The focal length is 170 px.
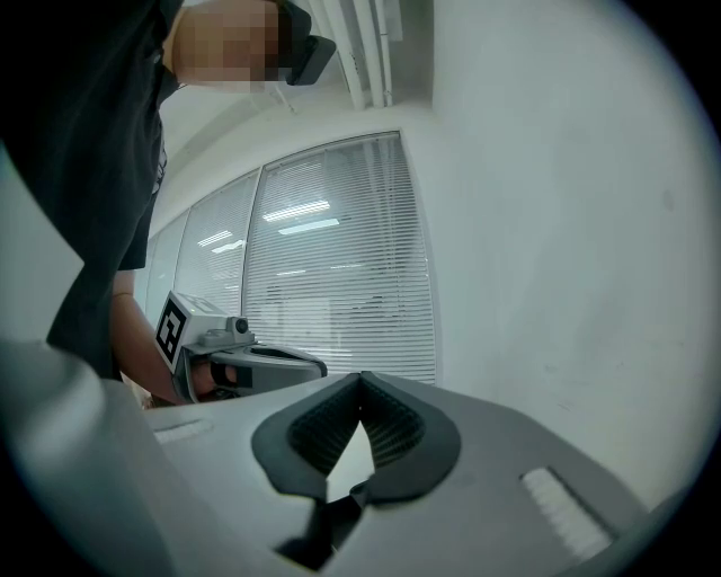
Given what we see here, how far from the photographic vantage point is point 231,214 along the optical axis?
3.449ft

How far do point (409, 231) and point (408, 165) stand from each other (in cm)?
44.4

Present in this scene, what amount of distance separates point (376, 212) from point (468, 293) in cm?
60.5

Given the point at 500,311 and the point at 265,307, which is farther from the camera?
the point at 265,307

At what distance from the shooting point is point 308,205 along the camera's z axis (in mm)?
929

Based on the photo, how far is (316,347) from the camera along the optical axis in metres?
0.816

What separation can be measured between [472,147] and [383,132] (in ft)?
1.879

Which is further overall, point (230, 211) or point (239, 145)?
point (239, 145)

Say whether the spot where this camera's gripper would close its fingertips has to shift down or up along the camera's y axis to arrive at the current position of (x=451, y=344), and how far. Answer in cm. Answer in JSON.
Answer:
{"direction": "down", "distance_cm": 21.1}

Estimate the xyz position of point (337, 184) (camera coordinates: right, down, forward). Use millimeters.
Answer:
(-136, -604, 914)

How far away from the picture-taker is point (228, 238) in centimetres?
101.9

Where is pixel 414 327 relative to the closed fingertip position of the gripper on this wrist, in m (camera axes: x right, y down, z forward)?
(0.251, 0.135, 0.639)

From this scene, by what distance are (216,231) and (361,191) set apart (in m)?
1.146

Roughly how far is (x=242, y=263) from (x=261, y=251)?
0.152 m

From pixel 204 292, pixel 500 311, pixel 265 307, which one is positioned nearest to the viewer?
pixel 500 311

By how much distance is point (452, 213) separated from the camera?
769 mm

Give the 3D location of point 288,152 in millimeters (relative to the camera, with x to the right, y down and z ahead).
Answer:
(-531, -995, 1019)

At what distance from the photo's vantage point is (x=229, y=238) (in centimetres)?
101.6

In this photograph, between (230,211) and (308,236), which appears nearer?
(308,236)

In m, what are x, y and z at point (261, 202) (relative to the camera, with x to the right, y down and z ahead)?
(-0.678, -0.580, 1.009)

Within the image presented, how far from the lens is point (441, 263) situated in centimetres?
75.5

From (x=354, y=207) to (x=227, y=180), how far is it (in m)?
1.307

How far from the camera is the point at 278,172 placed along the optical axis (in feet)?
3.359

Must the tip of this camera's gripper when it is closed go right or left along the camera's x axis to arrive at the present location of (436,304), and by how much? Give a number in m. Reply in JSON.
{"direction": "right", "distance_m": 0.355}

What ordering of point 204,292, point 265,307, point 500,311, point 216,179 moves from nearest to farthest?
1. point 500,311
2. point 265,307
3. point 204,292
4. point 216,179

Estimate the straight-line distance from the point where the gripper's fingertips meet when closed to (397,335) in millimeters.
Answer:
695

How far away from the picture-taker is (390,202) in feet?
2.754
